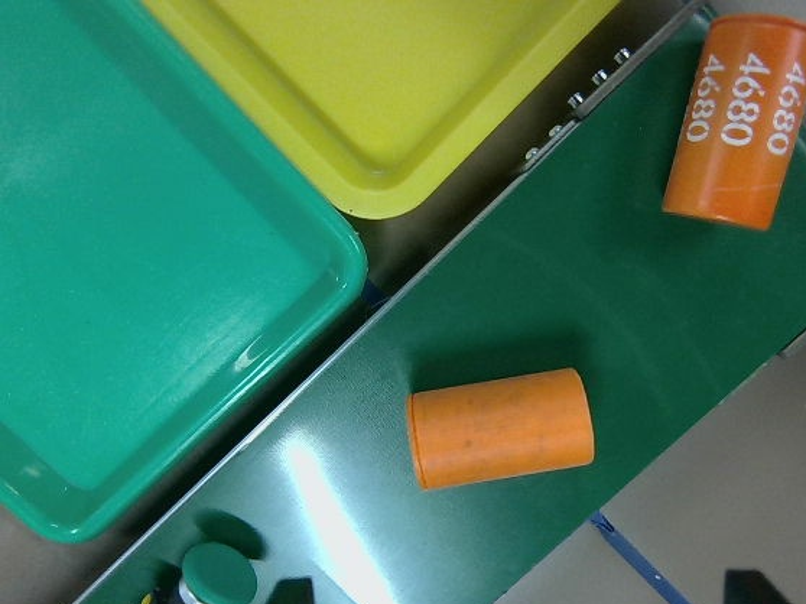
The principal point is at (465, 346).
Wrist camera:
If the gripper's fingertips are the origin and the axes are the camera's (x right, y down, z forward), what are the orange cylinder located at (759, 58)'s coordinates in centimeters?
[10.7, -17.5, 11.2]

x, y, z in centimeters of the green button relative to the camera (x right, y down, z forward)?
[-12.1, 11.4, 33.2]

